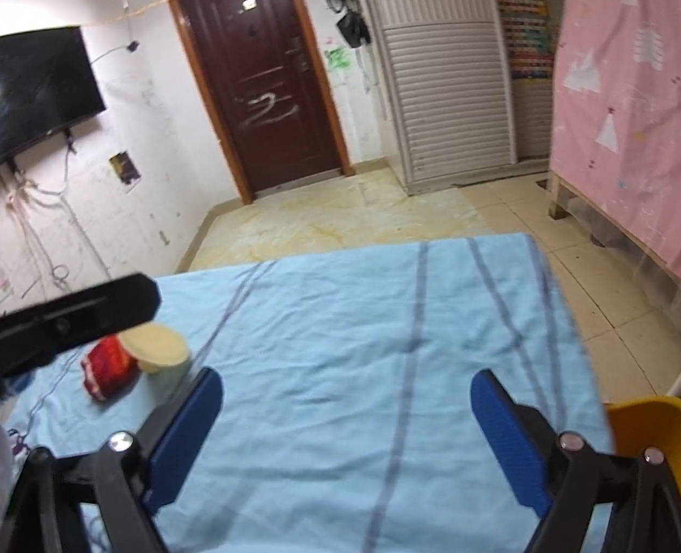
- Quick one: depth of pixel column 309, row 128? In m, please.
- 2.333 m
- Quick one: depth of pixel column 564, row 79? In m, please.
- 1.027 m
- Quick one: depth of pixel column 248, row 402? In m, please.
- 0.205 m
- Quick one: depth of pixel column 158, row 354? In m, please.
- 0.220 m
- Quick one: depth of pixel column 376, row 85? In m, please.
- 1.770 m
- Quick one: depth of pixel column 187, row 354? In m, please.
- 0.247 m
- Tell me the distance from the viewpoint to pixel column 421, row 111. In m, please.
- 1.695 m
- Give me the direct distance from pixel column 248, row 402 to pixel column 564, row 79. In m, please.
- 1.647 m
